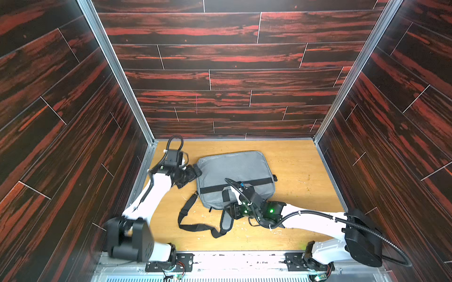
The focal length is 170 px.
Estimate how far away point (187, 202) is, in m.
0.920
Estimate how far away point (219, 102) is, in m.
1.010
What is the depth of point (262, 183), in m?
0.952
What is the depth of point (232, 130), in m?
1.173
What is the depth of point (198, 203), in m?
0.927
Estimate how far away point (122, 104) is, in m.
0.927
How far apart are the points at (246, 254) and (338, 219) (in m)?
0.474
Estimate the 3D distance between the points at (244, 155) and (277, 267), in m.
0.591
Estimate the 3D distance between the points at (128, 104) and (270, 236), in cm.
104.1
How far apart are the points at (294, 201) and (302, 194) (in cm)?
6.8
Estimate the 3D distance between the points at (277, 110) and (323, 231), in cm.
76.1
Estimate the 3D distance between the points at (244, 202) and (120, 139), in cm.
74.2
